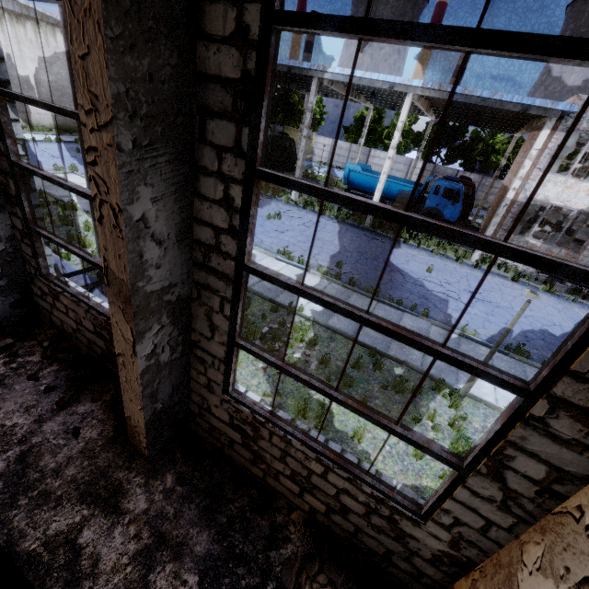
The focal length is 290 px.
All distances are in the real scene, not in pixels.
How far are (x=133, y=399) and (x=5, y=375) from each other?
3317 mm

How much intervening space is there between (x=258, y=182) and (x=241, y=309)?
146cm

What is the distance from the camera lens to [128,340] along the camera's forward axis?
10.7 ft

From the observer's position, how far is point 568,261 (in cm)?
192

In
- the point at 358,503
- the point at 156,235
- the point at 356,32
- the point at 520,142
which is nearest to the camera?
the point at 356,32

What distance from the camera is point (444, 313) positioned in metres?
11.5

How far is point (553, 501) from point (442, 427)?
15.3 feet

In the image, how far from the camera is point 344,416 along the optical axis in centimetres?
649

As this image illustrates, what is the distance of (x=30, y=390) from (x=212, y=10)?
6096 millimetres

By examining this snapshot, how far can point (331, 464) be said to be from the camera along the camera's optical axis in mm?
3664

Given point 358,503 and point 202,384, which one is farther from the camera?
point 202,384

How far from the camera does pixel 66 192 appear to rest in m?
14.5

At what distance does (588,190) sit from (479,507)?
20242mm

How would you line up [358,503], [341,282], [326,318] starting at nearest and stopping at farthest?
[358,503], [326,318], [341,282]

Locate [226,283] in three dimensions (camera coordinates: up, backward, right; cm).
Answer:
(12, -333, -77)

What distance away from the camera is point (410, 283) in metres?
13.4

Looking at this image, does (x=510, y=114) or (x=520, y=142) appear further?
(x=520, y=142)

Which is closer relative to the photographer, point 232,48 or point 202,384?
point 232,48

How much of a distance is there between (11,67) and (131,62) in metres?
33.9

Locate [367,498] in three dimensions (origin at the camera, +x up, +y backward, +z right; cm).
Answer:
(-246, -356, 88)

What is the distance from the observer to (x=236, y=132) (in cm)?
258

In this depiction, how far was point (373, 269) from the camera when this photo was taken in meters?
14.0

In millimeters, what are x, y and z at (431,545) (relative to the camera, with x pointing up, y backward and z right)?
(-2849, -3346, 1553)
